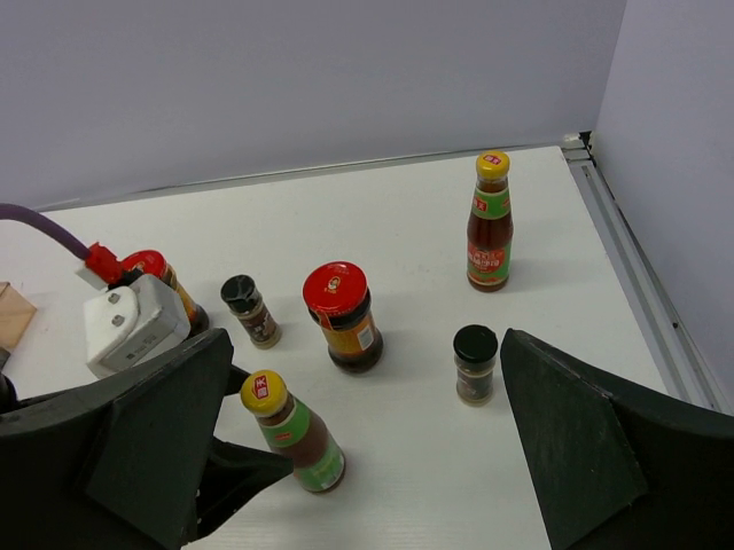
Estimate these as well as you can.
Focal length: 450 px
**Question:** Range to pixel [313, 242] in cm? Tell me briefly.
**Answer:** The depth of pixel [313, 242] is 68.8 cm.

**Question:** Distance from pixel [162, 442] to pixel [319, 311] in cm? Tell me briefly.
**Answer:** Taking depth into account, pixel [319, 311] and pixel [162, 442] are 33.6 cm apart.

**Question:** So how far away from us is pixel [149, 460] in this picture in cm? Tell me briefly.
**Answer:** The estimated depth of pixel [149, 460] from the camera is 9.6 cm.

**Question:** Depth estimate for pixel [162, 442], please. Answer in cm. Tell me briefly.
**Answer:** From where the picture was taken, pixel [162, 442] is about 10.2 cm away.

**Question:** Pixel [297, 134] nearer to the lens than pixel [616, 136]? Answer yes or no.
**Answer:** No.

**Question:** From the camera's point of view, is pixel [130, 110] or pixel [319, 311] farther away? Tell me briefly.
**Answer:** Of pixel [319, 311] and pixel [130, 110], the one sitting further away is pixel [130, 110].

